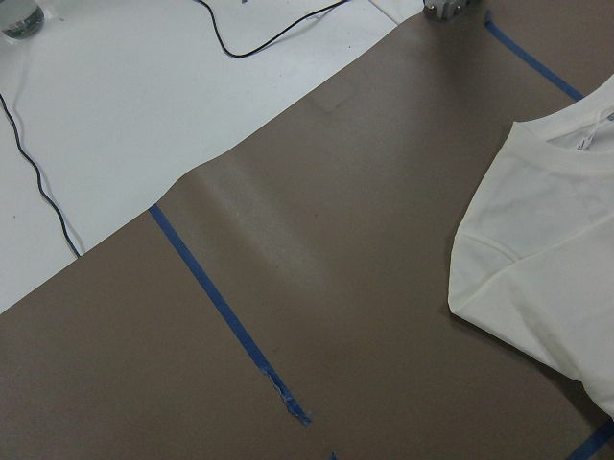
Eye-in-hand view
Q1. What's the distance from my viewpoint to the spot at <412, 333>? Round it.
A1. 0.38 meters

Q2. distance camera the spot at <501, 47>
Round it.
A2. 0.47 meters

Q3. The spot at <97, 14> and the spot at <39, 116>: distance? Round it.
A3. 0.19 meters

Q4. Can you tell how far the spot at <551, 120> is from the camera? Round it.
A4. 0.43 meters

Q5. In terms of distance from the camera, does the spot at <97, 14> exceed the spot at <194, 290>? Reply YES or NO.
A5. YES

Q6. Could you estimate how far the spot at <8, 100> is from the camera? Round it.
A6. 0.66 meters

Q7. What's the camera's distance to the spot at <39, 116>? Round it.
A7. 0.64 meters

